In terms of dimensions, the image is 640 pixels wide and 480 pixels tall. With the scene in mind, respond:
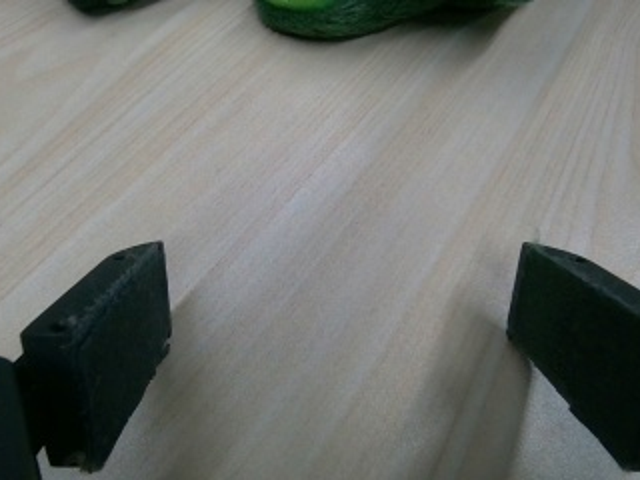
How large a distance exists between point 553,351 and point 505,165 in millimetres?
65

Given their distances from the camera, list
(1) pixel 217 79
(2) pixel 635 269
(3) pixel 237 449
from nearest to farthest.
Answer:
(3) pixel 237 449 → (2) pixel 635 269 → (1) pixel 217 79

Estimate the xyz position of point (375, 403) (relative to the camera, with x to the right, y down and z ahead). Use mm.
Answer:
(12, 36, 96)

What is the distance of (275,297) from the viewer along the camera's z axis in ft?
0.351

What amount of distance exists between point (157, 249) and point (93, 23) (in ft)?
0.390

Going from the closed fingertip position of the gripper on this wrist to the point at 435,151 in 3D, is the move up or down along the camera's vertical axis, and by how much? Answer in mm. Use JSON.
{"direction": "up", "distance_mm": 34}

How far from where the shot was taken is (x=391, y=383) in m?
0.099

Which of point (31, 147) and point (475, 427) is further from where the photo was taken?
point (31, 147)

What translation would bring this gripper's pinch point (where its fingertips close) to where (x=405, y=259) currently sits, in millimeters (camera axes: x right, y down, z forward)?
(17, -3, -1)

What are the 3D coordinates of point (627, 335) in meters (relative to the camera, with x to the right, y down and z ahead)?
(0.044, 0.014, 0.064)

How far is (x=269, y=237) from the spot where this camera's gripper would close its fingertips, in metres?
0.020

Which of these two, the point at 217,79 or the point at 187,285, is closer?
the point at 187,285

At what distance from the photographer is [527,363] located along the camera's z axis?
10.2cm

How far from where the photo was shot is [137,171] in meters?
0.123

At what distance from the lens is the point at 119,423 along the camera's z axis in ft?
0.220

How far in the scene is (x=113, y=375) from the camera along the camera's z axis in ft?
0.216

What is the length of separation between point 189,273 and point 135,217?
24 millimetres

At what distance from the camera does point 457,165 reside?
12.8 cm

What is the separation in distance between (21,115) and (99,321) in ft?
0.347

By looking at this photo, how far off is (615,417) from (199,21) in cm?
16.4

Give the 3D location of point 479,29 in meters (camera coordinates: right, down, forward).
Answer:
(0.057, -0.076, 0.157)

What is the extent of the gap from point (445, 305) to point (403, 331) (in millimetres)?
13

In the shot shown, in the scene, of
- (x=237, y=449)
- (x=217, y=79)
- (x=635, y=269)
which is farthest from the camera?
(x=217, y=79)

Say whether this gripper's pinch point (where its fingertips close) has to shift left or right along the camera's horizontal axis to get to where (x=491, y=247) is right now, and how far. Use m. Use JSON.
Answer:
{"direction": "right", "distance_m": 0.040}

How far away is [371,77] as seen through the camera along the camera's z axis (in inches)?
5.67

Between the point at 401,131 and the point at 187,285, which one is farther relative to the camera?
the point at 401,131

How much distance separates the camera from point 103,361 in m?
0.063
